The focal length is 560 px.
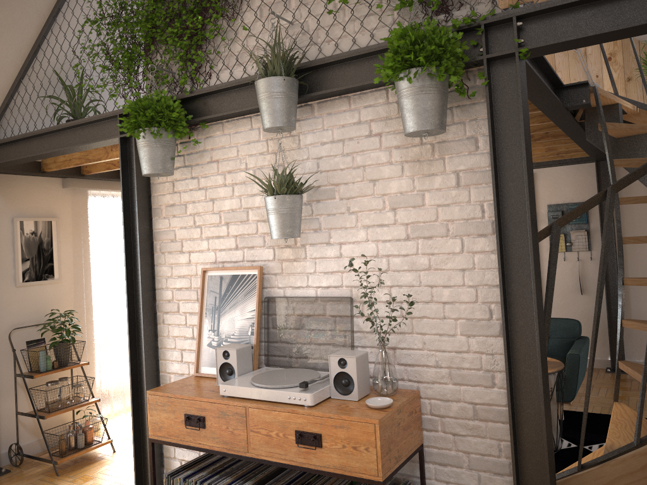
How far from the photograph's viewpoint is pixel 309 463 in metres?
2.27

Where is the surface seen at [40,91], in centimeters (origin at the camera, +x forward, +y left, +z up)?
(429, 216, 97)

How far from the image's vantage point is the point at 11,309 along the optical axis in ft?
15.2

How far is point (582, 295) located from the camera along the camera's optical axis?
21.3ft

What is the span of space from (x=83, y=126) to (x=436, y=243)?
2489mm

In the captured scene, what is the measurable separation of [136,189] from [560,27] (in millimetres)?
2408

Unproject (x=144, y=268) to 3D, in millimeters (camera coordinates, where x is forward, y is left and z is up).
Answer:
(3335, 1067, -294)

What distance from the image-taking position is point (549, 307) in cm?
241

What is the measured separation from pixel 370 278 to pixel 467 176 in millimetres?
657

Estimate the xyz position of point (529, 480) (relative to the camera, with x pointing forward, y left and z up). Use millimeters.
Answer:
(2235, -821, -1045)

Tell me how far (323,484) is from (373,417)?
61 cm

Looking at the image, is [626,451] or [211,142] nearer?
[626,451]

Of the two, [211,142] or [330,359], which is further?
[211,142]

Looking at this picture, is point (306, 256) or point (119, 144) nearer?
point (306, 256)

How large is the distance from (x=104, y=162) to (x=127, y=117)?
2.10m

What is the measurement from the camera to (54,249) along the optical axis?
4.97 metres

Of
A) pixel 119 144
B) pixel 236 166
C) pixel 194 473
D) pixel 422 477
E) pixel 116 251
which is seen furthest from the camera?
pixel 116 251

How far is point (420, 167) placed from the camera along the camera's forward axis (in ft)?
8.24

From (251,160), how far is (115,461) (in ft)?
9.64

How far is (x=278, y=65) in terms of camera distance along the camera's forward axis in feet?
8.57

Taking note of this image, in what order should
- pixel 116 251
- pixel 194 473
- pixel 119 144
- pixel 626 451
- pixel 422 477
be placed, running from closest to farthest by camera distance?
pixel 626 451 → pixel 422 477 → pixel 194 473 → pixel 119 144 → pixel 116 251

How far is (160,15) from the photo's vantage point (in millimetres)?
3176

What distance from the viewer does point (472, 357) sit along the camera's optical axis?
7.85ft
